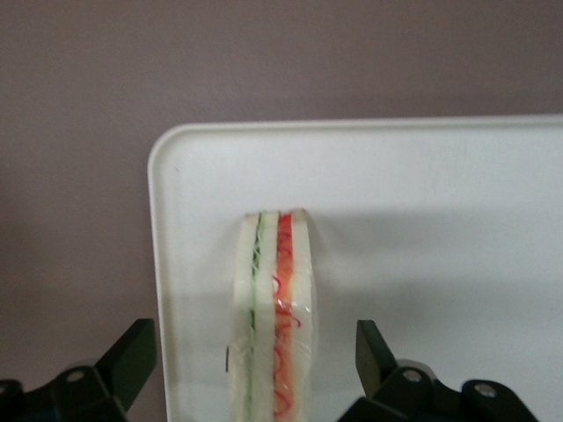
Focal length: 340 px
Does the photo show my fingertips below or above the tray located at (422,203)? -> below
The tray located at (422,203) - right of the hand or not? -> yes
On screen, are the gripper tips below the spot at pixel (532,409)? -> no
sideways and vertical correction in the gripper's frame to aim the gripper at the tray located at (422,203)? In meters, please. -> right: 0.116 meters, then up: 0.046 meters
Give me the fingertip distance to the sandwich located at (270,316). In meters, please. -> approximately 0.020 meters
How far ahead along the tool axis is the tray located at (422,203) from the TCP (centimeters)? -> approximately 9.7 centimeters
